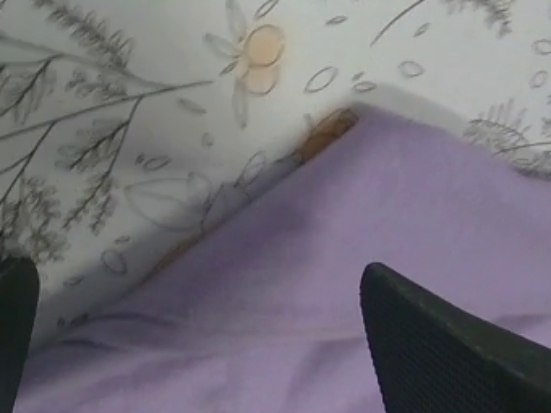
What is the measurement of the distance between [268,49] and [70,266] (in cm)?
7.2

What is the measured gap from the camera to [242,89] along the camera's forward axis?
15.5cm

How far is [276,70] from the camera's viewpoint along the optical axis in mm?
157

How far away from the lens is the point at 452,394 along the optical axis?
0.321ft

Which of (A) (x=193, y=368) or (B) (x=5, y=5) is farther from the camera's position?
(A) (x=193, y=368)

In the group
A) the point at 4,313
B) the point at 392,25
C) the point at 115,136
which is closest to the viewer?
the point at 4,313

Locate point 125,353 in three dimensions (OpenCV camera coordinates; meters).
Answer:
(-0.039, 0.038, 0.161)

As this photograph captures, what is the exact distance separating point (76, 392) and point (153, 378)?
21 mm

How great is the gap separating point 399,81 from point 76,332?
11.1cm

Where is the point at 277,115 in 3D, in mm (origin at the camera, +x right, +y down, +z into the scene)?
(0, -23, 165)

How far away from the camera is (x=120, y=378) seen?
0.16 meters

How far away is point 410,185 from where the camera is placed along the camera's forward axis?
186mm

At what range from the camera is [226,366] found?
18.4 centimetres

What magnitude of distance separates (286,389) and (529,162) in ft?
0.39

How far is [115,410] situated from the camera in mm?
168

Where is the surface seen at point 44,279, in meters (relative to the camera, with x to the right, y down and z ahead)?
(-0.056, 0.018, 0.150)

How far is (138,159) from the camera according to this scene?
14.8 centimetres

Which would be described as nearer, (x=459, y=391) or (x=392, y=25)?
(x=459, y=391)

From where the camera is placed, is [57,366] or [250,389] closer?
[57,366]

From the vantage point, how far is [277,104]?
0.534ft

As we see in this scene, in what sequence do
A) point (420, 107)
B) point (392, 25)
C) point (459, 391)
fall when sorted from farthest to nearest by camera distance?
1. point (420, 107)
2. point (392, 25)
3. point (459, 391)

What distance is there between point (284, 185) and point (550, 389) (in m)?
0.10
